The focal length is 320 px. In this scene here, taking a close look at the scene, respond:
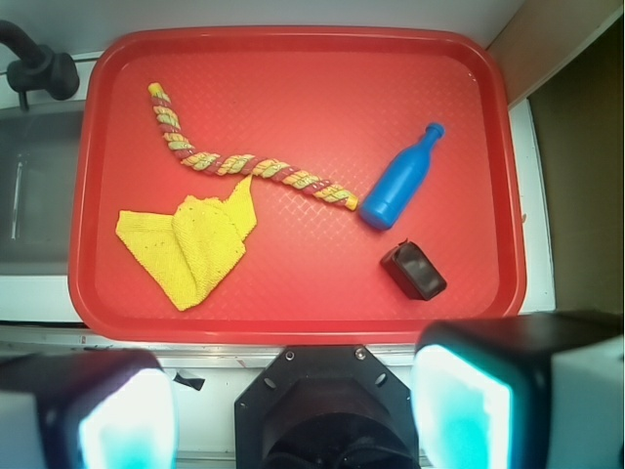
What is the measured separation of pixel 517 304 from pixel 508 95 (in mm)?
200

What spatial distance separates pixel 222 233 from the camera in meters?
0.281

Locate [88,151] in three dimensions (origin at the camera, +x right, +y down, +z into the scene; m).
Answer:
(-0.192, -0.081, 0.286)

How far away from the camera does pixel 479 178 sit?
11.82 inches

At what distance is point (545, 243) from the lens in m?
0.298

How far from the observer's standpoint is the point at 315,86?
30.7cm

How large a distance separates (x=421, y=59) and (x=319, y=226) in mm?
199

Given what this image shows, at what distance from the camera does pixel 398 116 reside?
1.002ft

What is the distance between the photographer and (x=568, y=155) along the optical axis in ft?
0.899

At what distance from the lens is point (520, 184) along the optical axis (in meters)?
0.303

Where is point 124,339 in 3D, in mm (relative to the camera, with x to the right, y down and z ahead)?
(-148, 86, 270)

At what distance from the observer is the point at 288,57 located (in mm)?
309

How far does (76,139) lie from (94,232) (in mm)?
98

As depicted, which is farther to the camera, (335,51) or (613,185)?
(335,51)

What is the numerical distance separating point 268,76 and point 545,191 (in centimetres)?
29.5

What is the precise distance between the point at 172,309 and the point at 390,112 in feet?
0.893

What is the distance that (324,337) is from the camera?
269mm

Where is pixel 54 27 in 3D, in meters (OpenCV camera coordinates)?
(-0.241, -0.210, 0.286)

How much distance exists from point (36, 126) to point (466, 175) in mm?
428
